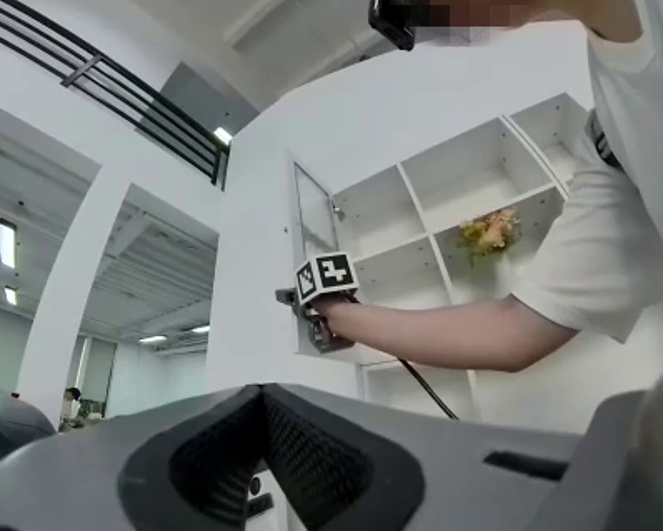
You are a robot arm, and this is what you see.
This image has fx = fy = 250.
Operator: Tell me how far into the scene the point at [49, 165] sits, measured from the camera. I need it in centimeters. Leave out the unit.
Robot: 103.9
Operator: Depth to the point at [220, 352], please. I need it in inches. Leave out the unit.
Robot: 51.3
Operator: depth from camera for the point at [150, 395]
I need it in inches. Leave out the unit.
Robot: 191.7
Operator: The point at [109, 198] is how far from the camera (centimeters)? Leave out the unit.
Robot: 102.4
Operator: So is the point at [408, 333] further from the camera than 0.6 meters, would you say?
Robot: no
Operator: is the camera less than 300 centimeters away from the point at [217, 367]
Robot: yes
